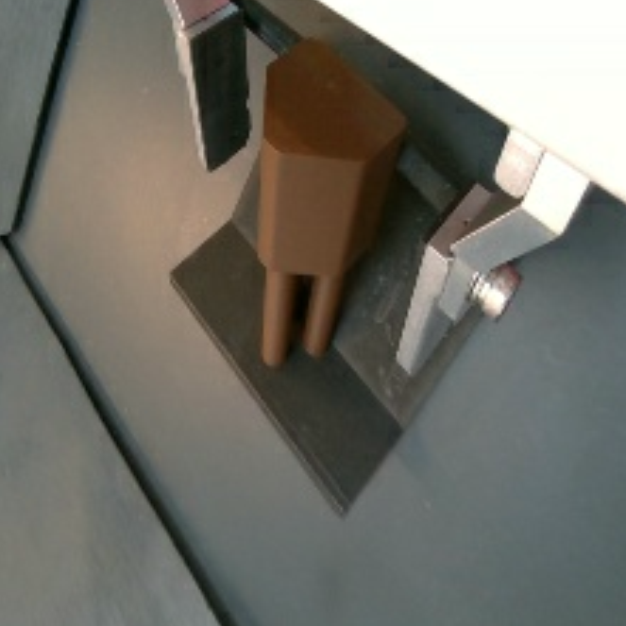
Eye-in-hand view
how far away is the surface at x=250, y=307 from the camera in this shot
21.4 cm
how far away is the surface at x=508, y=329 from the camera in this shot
18.3 cm
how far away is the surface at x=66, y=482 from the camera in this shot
27.9 cm
